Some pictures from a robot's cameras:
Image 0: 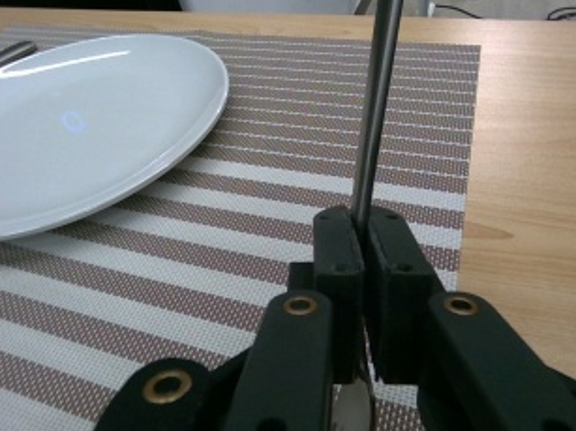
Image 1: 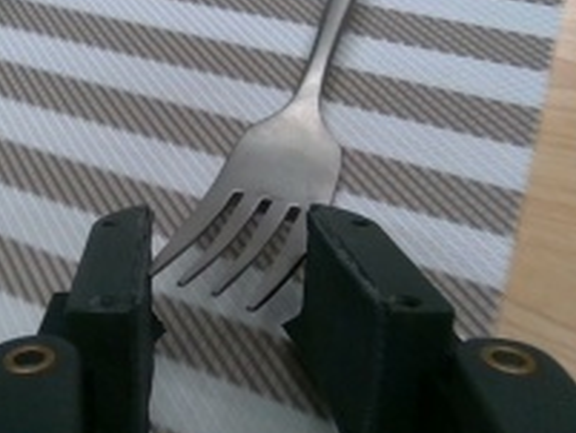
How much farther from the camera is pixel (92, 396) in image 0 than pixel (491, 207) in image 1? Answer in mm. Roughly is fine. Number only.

21

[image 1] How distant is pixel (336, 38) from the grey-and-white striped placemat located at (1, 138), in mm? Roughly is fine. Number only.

83

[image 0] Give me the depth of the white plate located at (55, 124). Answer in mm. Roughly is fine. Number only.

279

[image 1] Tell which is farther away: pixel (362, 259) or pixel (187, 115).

pixel (187, 115)

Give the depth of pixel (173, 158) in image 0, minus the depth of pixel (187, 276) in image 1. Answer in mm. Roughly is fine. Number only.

92

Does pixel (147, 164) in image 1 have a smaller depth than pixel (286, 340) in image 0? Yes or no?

no

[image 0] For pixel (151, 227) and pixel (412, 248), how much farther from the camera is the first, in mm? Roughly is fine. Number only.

121

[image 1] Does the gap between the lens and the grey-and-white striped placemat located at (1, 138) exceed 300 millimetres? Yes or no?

no

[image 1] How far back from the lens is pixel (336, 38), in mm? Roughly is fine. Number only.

154

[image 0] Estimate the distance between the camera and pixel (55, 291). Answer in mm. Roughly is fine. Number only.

187

